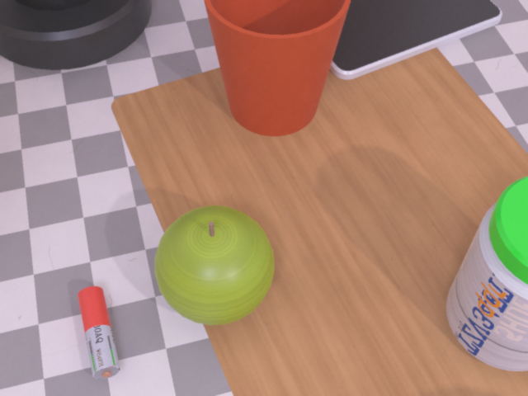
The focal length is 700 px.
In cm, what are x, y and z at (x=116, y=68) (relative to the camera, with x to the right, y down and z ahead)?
(-10.8, -9.4, 51.3)

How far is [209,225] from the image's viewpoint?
1.146 feet

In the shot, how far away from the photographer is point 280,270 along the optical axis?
41.4cm

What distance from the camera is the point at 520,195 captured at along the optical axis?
1.072 feet

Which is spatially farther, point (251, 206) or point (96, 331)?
point (251, 206)

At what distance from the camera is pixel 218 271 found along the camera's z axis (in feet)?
1.149

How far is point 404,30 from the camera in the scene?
52.9cm

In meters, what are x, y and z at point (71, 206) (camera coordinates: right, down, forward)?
(-0.121, 0.005, 0.440)

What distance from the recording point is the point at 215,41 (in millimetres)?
426

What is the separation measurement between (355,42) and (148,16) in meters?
0.159

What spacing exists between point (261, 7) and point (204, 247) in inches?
7.59

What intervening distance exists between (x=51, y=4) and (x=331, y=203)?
242 millimetres

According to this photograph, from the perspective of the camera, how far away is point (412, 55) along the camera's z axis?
52.1cm

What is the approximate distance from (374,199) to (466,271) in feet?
0.335

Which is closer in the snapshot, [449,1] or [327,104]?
[327,104]

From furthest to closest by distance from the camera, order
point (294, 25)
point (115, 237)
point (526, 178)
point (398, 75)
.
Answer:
point (398, 75) > point (294, 25) > point (115, 237) > point (526, 178)

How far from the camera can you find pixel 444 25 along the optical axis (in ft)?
1.745

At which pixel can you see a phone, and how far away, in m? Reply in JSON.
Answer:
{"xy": [404, 30], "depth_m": 0.528}
